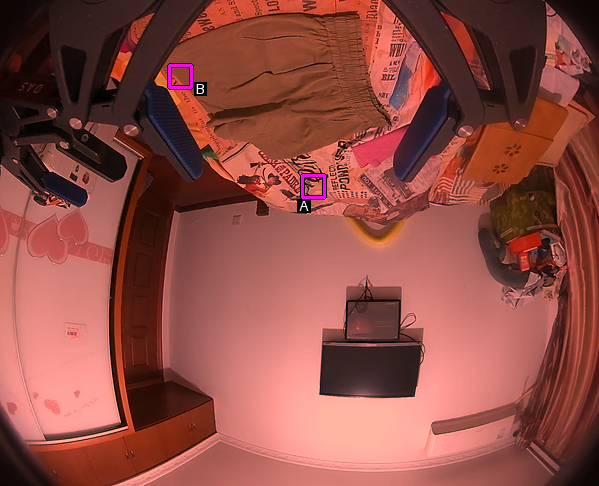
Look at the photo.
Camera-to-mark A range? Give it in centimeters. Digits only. 85.7
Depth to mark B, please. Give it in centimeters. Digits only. 33.9
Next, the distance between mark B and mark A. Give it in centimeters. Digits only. 61.5
